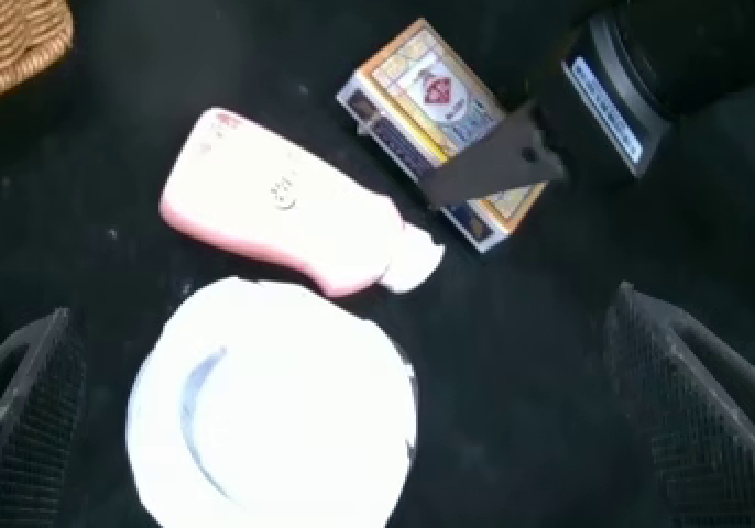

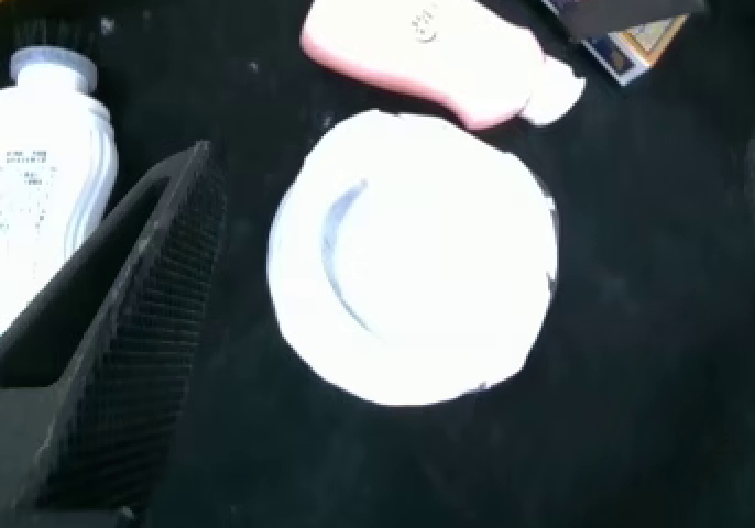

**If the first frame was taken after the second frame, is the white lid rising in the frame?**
no

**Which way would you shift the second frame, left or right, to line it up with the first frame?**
left

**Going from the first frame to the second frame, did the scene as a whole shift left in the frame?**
no

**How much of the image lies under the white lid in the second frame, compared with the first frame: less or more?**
more

